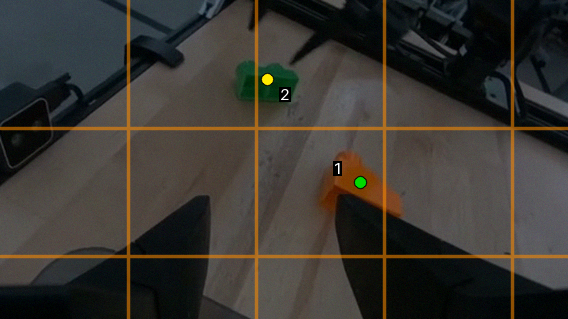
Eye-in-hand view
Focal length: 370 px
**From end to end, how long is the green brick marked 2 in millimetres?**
69

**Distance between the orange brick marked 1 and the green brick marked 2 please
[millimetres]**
148

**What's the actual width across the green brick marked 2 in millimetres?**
43

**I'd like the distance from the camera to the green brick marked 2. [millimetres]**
400

